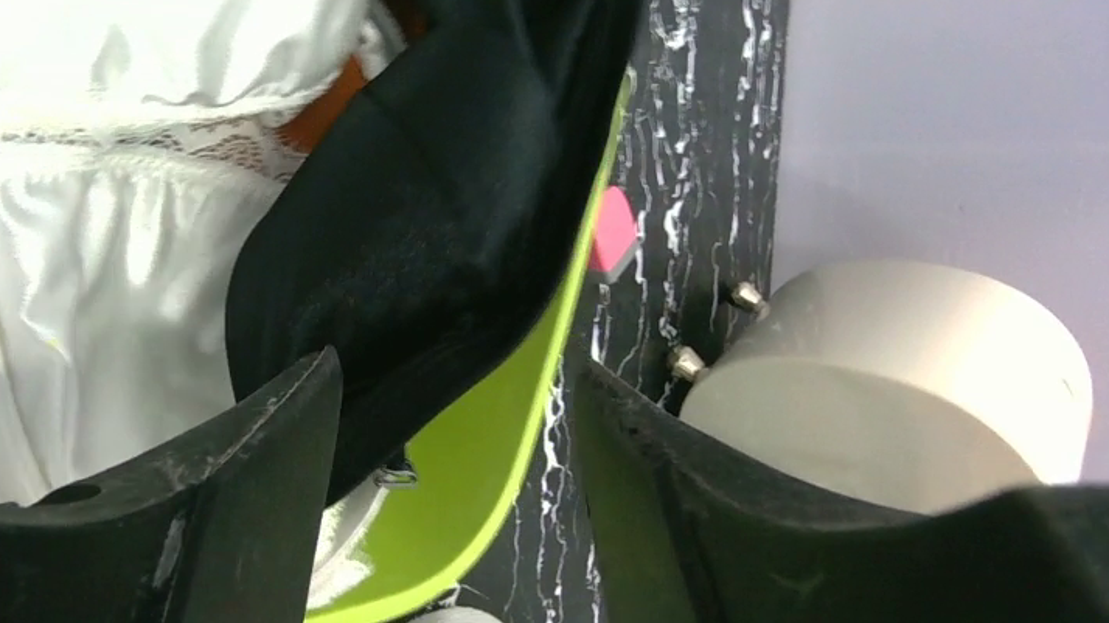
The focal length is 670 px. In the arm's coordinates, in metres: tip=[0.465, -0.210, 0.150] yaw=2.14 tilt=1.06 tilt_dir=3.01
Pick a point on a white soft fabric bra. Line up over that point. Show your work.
White soft fabric bra: at (87, 45)
Going straight down, the gripper lands at: (330, 340)
Error right in the picture: about -0.050 m
Error up in the picture: about 0.071 m
Picture right, in the arm's axes = (cos(yaw), sin(yaw)) = (cos(2.14), sin(2.14)) = (-0.539, 0.842)
Picture up, in the arm's axes = (-sin(yaw), cos(yaw)) = (-0.842, -0.539)
Move = error right * picture right + error up * picture up = -0.050 * (-0.539, 0.842) + 0.071 * (-0.842, -0.539) = (-0.033, -0.080) m
New position = tip + move = (0.465, -0.210) + (-0.033, -0.080) = (0.432, -0.290) m
Length of the move = sqrt((-0.033)^2 + (-0.080)^2) = 0.087 m
Already lined up (within 0.02 m)? 0.087 >= 0.02, so no
